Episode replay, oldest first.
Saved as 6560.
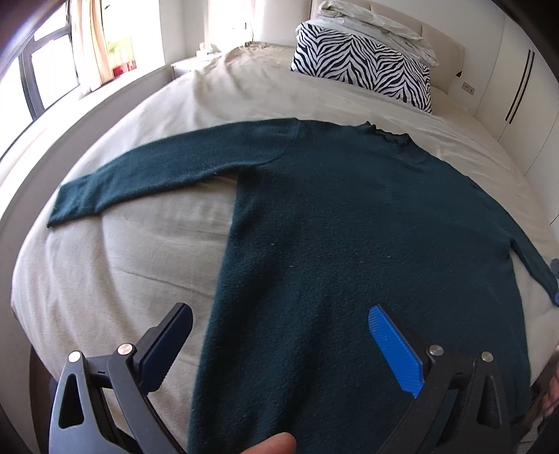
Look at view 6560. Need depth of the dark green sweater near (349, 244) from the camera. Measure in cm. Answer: 19.5 centimeters.
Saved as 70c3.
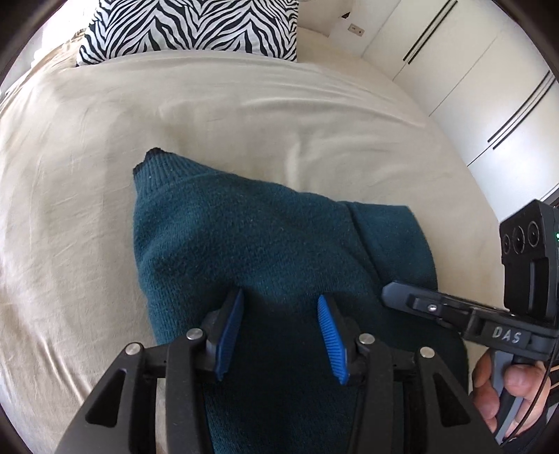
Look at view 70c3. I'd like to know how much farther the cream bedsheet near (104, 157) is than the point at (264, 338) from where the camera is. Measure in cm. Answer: 2.6 centimeters.
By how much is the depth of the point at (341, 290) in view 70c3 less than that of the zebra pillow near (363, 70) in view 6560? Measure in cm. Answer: 42.1 centimeters.
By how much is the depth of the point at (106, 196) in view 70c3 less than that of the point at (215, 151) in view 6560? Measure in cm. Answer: 12.5 centimeters.
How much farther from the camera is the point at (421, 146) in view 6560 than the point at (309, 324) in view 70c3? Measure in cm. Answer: 24.6 centimeters.
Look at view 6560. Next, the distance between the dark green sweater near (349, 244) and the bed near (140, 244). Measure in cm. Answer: 20.6 centimeters.
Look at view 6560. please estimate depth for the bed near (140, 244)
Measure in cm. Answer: 18.4 centimeters.
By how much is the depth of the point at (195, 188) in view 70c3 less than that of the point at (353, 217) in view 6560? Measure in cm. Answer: 9.5 centimeters.
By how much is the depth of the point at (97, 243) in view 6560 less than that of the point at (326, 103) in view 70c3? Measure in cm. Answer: 10.7 centimeters.
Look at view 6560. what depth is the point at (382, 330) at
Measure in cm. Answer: 8.9 centimeters.
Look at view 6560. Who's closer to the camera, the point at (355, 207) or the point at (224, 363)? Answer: The point at (224, 363).
